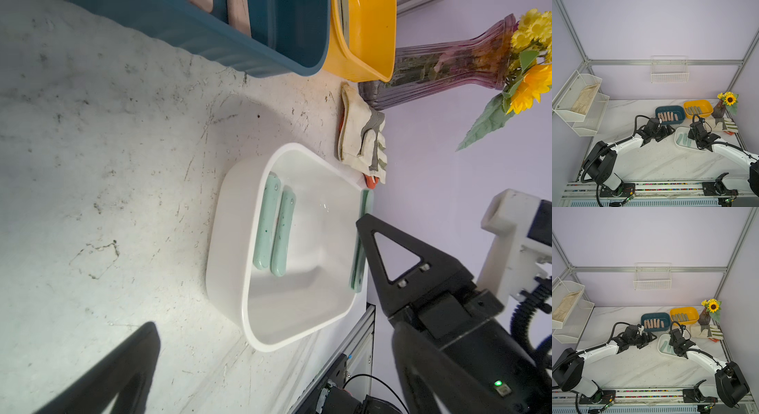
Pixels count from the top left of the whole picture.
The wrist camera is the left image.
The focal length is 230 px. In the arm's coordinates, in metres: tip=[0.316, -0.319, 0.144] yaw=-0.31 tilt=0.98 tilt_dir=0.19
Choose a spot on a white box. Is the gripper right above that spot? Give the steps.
White box: at (229, 214)
Going straight down, the gripper lands at: (145, 271)
Offset right in the image ~ 0.054 m
Offset up in the image ~ 0.036 m
Image right, in the arm's axes = (cos(yaw), sin(yaw)) = (cos(-0.31), sin(-0.31)) = (0.952, -0.305)
Image up, in the arm's axes = (-sin(yaw), cos(yaw)) = (0.305, 0.952)
Move = offset right * image right + offset up * image up = 0.054 * (0.952, -0.305) + 0.036 * (0.305, 0.952) = (0.062, 0.018) m
New position = tip + move = (0.316, -0.319) + (0.062, 0.018) = (0.378, -0.301) m
Distance to move = sqrt(0.062**2 + 0.018**2) = 0.065 m
Lined up (within 0.02 m)? 0.065 >= 0.02, so no
